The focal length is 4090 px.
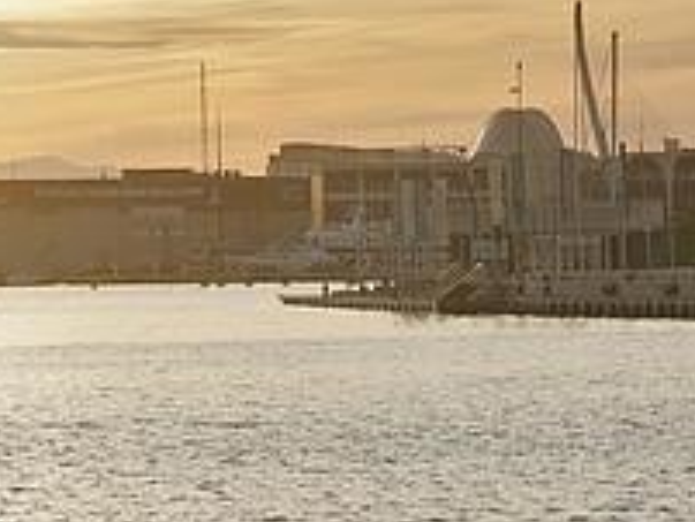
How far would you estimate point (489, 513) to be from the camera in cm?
7694

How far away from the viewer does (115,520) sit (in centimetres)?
7880

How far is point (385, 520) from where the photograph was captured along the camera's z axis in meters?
76.2

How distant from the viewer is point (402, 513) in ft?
255

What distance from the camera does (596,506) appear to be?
254ft

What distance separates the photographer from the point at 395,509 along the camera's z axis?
3097 inches

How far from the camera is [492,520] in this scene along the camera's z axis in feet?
247

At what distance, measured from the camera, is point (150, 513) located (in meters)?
80.2
